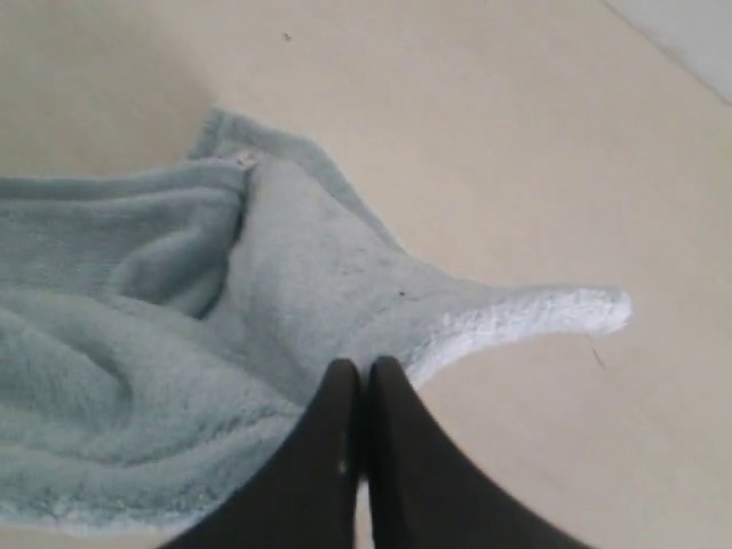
A string stretched from the spot at pixel (x=723, y=62) to the spot at pixel (x=336, y=28) would measure thirty centimetres.
Taking depth into account, the spot at pixel (x=225, y=40) and the spot at pixel (x=331, y=463) are forty-one centimetres apart.
From the viewpoint of this photo, the spot at pixel (x=66, y=100) is forty-one centimetres away.
The distance of the spot at pixel (x=495, y=118) from the spot at pixel (x=609, y=121) is about nine centimetres.
The distance from the camera to the spot at pixel (x=495, y=118) is forty-four centimetres.
In this image, the depth of the spot at pixel (x=336, y=28) is roughly forty-four centimetres.
